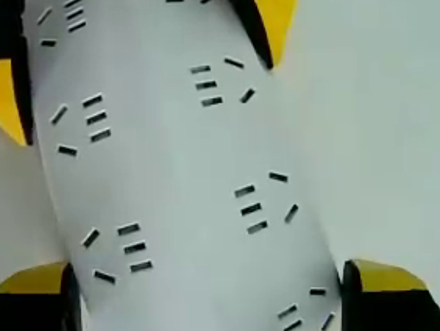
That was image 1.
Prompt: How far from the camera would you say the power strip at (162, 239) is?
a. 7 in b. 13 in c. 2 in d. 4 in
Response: d. 4 in

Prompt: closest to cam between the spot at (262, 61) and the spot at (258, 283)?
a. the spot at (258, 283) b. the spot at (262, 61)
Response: a. the spot at (258, 283)

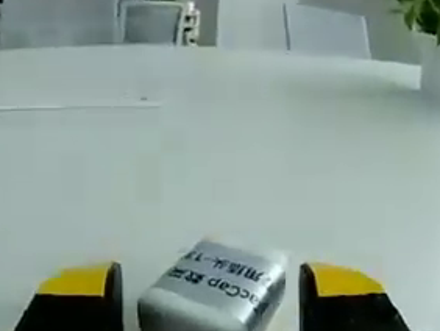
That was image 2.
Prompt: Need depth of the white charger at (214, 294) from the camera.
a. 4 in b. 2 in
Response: a. 4 in

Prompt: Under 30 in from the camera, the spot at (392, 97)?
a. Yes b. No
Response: a. Yes

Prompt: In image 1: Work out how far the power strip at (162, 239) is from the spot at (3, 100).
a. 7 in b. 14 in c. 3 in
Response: c. 3 in

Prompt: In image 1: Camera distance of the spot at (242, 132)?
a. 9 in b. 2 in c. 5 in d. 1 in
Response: c. 5 in

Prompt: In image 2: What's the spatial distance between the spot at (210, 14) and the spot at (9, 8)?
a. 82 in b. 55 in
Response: a. 82 in

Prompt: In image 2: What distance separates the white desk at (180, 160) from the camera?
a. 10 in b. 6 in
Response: a. 10 in

